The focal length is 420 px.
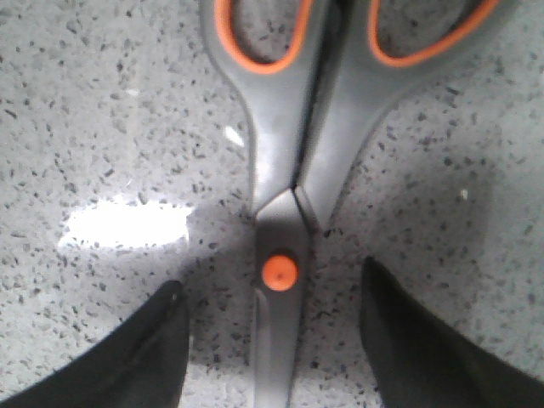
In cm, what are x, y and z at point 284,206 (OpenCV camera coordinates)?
(0.4, 0.3, 11.6)

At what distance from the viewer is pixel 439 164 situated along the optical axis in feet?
0.387

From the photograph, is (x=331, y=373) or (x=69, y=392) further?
(x=331, y=373)

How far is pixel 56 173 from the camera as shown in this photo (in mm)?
122

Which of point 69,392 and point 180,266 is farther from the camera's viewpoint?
point 180,266

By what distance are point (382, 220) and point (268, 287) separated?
0.038 metres

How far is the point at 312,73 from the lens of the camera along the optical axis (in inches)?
4.29

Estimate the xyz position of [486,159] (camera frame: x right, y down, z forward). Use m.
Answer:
(0.060, -0.010, 0.117)

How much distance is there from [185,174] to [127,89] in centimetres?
2.8

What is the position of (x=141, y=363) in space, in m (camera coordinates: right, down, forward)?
(-0.023, 0.031, 0.076)

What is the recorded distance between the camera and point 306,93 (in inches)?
4.35

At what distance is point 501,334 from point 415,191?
51 millimetres

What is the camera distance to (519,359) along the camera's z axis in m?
0.126

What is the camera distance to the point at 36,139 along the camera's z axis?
121mm

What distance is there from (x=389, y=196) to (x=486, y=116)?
3.4 centimetres

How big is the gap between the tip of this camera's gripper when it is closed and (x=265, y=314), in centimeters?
1.0

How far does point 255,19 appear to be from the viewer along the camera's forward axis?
114 millimetres

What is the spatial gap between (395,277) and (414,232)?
0.047 feet

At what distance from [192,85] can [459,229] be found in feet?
0.281

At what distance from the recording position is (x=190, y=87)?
0.117 metres

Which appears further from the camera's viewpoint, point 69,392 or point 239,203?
point 239,203

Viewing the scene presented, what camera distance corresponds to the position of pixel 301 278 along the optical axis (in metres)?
0.121

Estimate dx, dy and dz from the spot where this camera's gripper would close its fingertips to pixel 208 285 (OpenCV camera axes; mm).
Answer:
(-21, -5, 9)

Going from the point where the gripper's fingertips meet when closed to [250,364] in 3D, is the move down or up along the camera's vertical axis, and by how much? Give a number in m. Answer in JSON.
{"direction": "down", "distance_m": 0.020}

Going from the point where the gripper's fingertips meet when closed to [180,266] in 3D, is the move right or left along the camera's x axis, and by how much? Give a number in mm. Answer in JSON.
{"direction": "left", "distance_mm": 30}
